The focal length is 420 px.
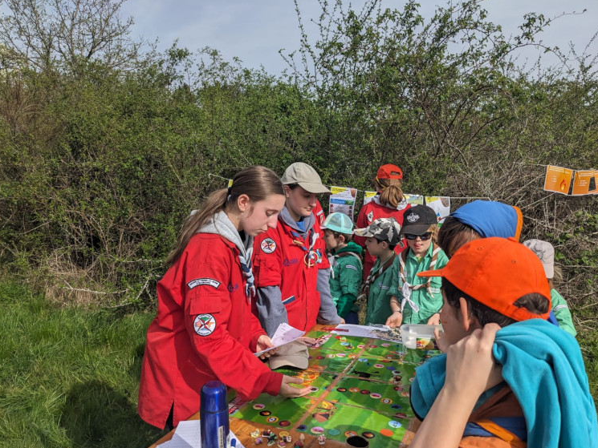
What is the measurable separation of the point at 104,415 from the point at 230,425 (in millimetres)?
2483

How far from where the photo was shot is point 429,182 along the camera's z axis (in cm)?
604

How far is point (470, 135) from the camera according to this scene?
6397mm

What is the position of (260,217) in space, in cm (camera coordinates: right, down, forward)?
(-20, -3, 218)

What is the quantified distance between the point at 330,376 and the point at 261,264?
1058 mm

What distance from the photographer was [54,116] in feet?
24.2

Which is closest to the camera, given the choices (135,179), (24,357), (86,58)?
(24,357)

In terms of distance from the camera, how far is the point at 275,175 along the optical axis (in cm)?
224

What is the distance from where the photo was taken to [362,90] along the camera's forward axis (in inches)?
249

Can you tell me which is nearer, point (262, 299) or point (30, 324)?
point (262, 299)

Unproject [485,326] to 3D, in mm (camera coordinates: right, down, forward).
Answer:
(488, 269, 1109)

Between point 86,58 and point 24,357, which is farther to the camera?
point 86,58

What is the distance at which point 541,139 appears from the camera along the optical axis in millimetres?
6089

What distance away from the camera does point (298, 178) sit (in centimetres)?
326

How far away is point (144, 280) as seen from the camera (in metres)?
5.90

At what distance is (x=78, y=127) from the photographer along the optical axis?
6727 millimetres

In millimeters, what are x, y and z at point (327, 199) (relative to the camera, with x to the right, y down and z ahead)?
(455, -379, 6657)

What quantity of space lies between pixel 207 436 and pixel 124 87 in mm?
8350

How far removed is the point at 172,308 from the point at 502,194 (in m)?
5.21

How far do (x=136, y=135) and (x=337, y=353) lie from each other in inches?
207

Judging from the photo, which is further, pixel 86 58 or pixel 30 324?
pixel 86 58

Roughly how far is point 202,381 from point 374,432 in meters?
0.80

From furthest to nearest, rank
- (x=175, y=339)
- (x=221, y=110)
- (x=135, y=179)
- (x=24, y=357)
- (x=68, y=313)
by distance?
1. (x=221, y=110)
2. (x=135, y=179)
3. (x=68, y=313)
4. (x=24, y=357)
5. (x=175, y=339)
